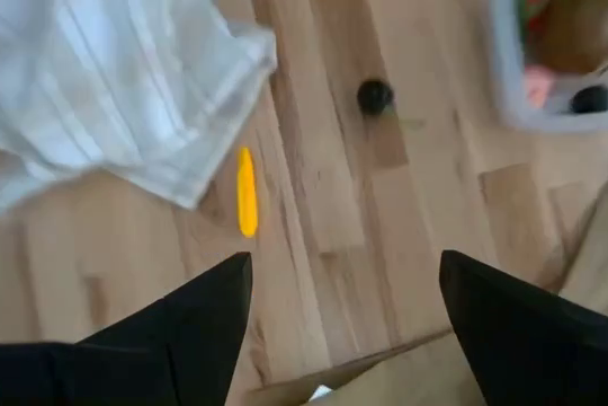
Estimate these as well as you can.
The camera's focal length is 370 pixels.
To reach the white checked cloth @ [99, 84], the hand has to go left.
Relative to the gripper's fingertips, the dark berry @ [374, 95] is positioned 1.2 inches right, 1.4 inches up and 6.7 inches forward.
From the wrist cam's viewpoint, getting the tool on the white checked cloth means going up.
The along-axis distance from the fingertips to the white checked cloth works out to 6.4 inches.
